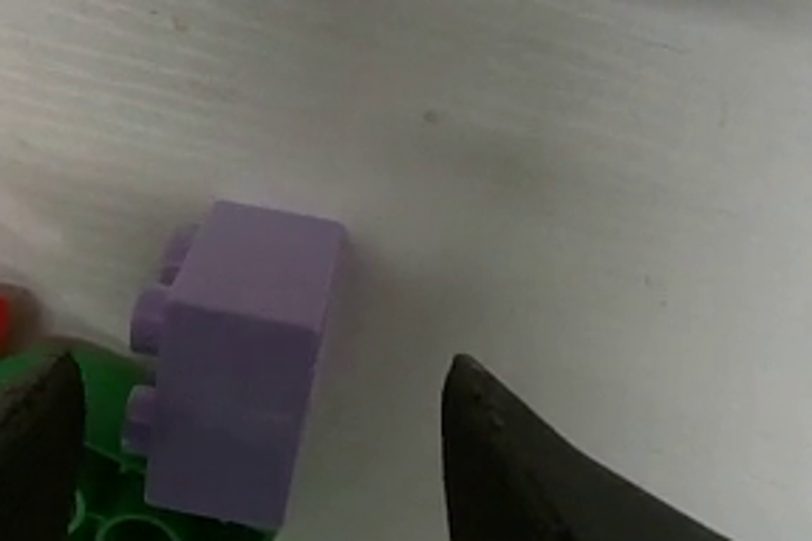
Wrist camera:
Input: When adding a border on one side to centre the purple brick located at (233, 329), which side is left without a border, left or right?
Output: Right
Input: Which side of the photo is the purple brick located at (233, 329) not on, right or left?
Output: Right
